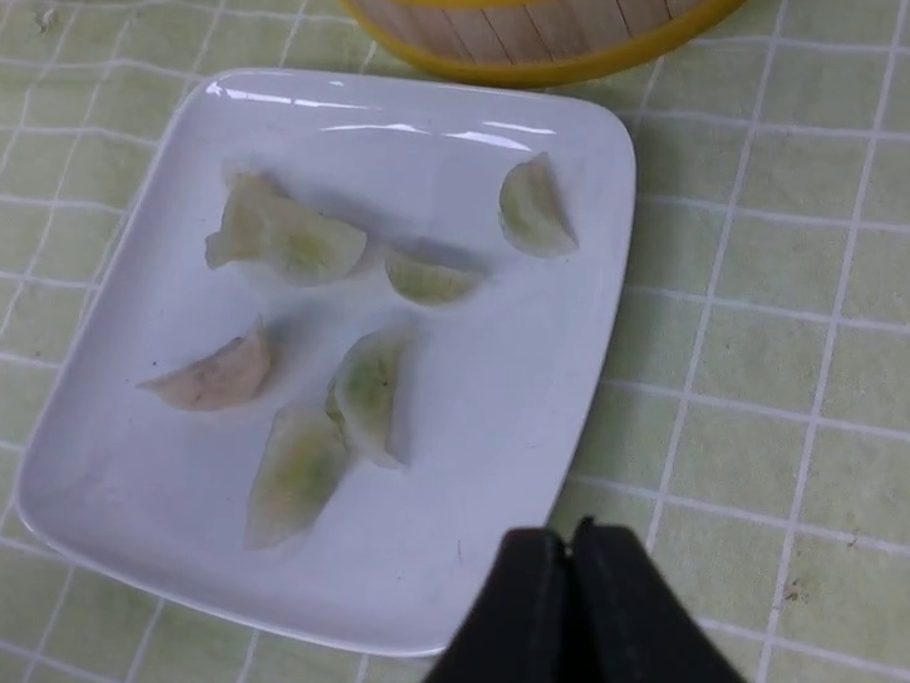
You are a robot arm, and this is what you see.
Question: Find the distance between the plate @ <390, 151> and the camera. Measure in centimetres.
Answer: 50.7 cm

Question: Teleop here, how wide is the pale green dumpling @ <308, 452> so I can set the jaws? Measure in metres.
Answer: 0.030 m

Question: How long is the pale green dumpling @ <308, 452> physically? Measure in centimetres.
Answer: 5.4 cm

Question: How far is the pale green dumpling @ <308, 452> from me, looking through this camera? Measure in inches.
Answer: 17.5 in

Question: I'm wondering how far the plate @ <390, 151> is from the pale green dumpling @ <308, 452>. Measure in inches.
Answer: 5.6 in

